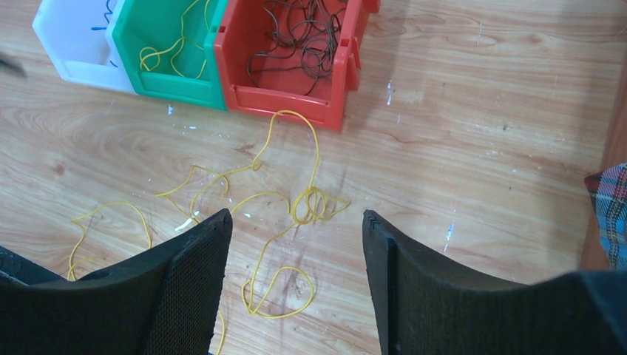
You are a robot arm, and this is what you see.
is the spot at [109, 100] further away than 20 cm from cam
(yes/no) Yes.
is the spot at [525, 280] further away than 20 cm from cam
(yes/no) Yes.
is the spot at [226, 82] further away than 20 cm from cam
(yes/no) Yes.
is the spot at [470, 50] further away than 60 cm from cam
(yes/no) No.
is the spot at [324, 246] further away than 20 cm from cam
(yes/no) Yes.
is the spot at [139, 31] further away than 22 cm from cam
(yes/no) Yes.
